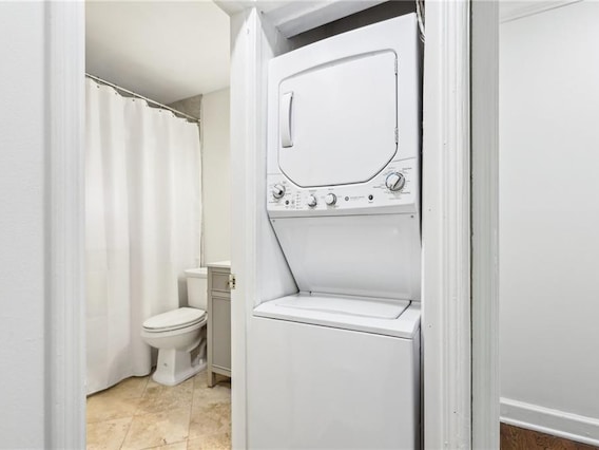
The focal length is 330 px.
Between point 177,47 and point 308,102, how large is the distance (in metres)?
1.57

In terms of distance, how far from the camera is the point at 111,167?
254 centimetres

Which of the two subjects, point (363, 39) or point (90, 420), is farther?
point (90, 420)

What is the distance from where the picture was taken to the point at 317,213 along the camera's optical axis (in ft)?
4.45

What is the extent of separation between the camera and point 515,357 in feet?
6.33

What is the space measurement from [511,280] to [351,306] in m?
1.22

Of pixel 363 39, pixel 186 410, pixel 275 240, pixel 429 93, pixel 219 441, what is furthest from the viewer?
pixel 186 410

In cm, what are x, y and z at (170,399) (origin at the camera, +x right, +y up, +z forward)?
(-91, -123, 231)

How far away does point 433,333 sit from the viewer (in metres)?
1.03

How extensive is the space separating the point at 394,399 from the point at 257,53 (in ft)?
4.80

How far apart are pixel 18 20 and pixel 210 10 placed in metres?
1.76

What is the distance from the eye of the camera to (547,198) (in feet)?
6.09

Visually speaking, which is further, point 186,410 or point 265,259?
point 186,410

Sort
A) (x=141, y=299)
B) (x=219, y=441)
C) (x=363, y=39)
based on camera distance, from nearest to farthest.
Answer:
(x=363, y=39) < (x=219, y=441) < (x=141, y=299)

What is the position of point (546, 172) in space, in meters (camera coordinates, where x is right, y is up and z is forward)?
(1.41, 0.30, 1.86)

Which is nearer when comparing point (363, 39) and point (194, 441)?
point (363, 39)

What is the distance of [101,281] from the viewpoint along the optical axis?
8.00 ft

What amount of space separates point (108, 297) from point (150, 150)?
4.11 feet

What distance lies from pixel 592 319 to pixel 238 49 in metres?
2.25

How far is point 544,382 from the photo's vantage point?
6.07ft

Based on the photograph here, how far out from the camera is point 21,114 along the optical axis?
522 mm

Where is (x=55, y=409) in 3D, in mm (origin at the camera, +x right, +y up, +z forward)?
(-405, -305, 544)

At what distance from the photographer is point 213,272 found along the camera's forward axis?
8.20 ft
